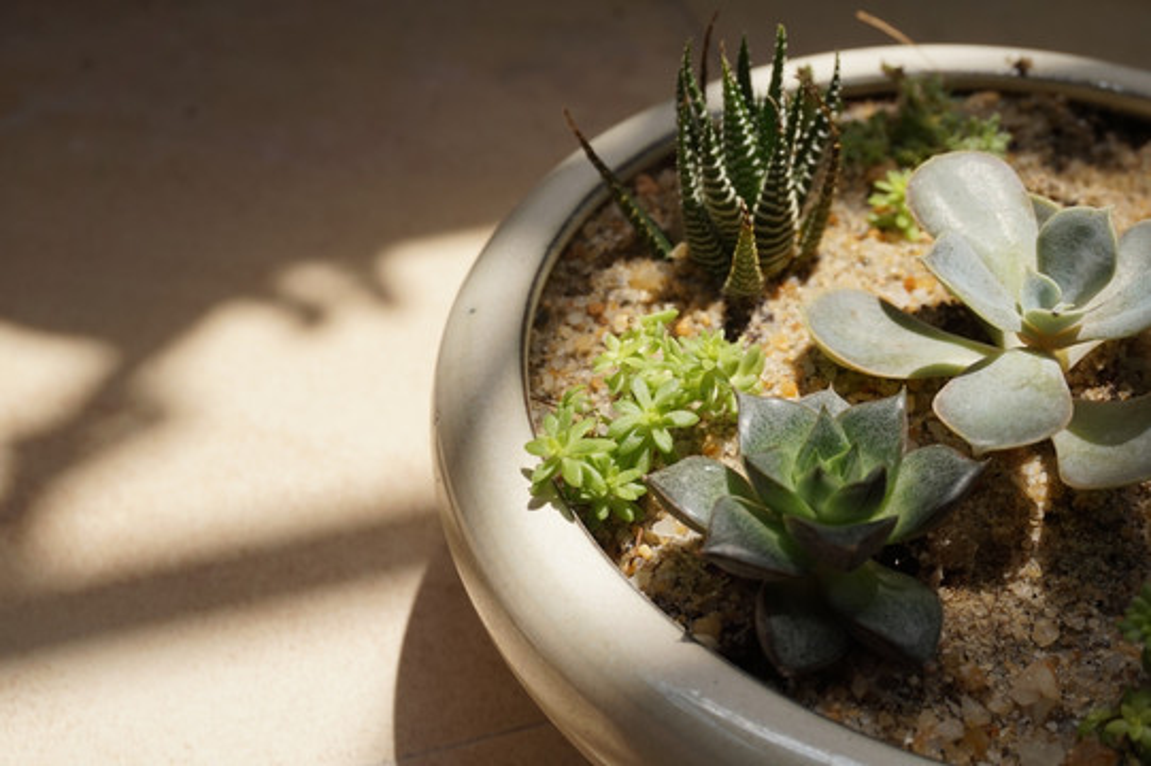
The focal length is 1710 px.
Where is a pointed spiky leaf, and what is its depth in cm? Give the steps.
Location: (777, 213)
Opposite edges: (773, 275), (781, 141)
Size in pixels = sqrt((781 - 773)^2 + (275 - 141)^2) = 134 px
Physical size: about 3.2 cm
Depth = focal length * physical size / size in pixels = 1710 * 3.2 / 134 = 40.8 cm
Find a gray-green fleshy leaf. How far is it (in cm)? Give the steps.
Location: (886, 339)
Opposite edges: (807, 315), (996, 352)
Size in pixels = sqrt((996 - 807)^2 + (352 - 315)^2) = 193 px
Physical size: about 4.4 cm
Depth = focal length * physical size / size in pixels = 1710 * 4.4 / 193 = 39.0 cm
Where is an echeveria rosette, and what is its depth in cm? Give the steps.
Location: (824, 524)
Opposite edges: (739, 396), (922, 660)
Size in pixels = sqrt((922 - 739)^2 + (660 - 396)^2) = 321 px
Physical size: about 6.6 cm
Depth = focal length * physical size / size in pixels = 1710 * 6.6 / 321 = 35.2 cm
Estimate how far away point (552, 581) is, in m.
0.352
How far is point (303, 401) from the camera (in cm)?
53.3
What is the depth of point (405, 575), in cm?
48.7
